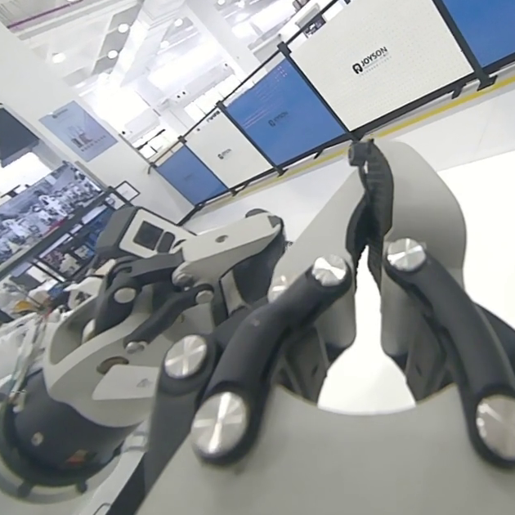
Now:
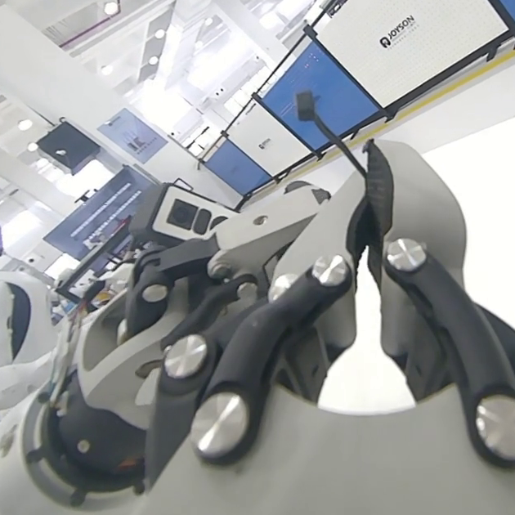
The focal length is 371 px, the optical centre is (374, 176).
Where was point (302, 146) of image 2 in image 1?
[264, 160]
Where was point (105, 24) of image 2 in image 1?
[62, 11]
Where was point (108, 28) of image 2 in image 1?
[65, 15]
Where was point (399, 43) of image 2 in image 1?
[371, 71]
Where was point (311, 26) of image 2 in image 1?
[286, 43]
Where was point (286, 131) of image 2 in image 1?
[248, 143]
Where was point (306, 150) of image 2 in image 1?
[267, 165]
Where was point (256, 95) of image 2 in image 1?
[221, 103]
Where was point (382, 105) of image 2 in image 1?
[348, 128]
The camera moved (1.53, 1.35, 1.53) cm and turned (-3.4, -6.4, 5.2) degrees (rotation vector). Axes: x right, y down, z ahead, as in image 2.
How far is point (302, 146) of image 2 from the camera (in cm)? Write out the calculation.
In image 1: (264, 160)
Lens distortion: small
Without the rotation = (264, 160) rotated by (3.4, 6.4, -5.2) degrees = (306, 147)
Disparity in x = 306 - 302 = 4 px, too small to triangulate
Estimated depth: about 404.8 cm
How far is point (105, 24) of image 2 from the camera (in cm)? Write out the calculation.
In image 1: (62, 11)
Lens distortion: too large to triangulate
Estimated depth: about 645.7 cm
